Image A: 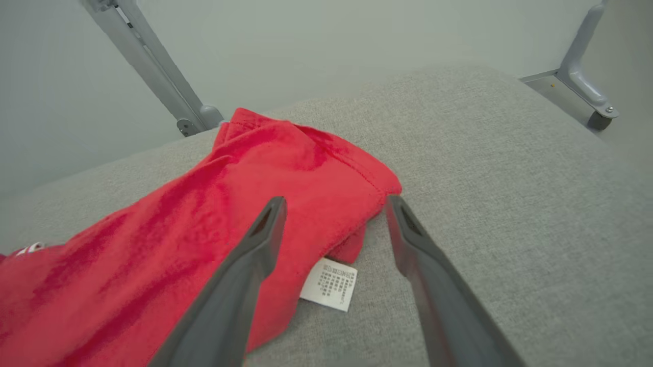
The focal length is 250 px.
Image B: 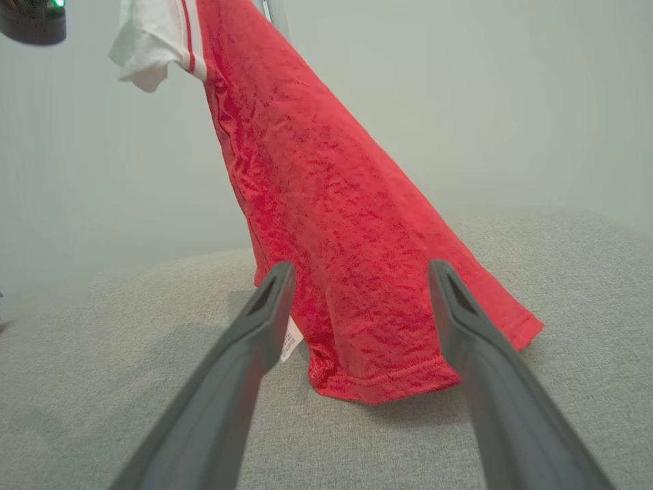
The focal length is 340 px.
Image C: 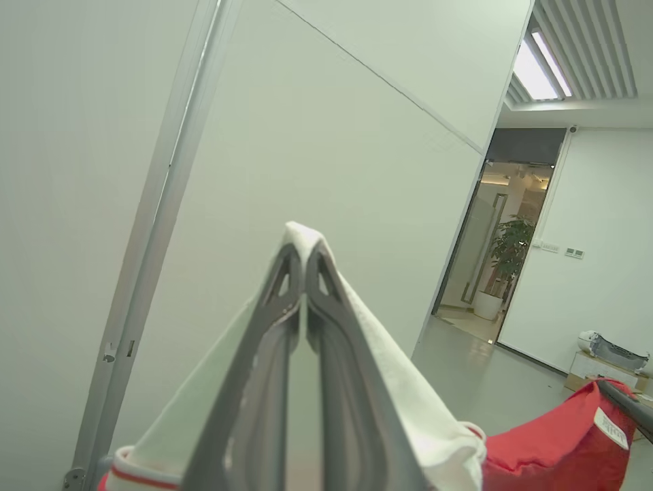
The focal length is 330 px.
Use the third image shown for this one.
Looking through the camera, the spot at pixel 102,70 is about 49.3 cm away.
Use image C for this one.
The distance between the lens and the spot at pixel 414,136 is 103.7 cm.
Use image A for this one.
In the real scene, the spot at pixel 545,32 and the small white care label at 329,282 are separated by 83.2 cm, point to point.
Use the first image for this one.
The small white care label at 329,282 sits 16.1 cm from the camera.
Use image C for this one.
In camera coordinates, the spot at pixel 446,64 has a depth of 104.9 cm.
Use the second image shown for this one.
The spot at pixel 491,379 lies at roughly 6.7 cm from the camera.
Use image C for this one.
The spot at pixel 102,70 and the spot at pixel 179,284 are 40.9 cm apart.
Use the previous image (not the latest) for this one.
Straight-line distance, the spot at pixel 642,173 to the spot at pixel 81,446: 113.7 cm.
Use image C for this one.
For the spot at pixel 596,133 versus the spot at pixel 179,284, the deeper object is the spot at pixel 596,133.
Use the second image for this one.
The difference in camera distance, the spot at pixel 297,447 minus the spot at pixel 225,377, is 16.2 cm.
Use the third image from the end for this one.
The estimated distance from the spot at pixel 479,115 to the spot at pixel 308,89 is 43.9 cm.
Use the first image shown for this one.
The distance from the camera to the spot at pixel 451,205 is 18.1 cm.
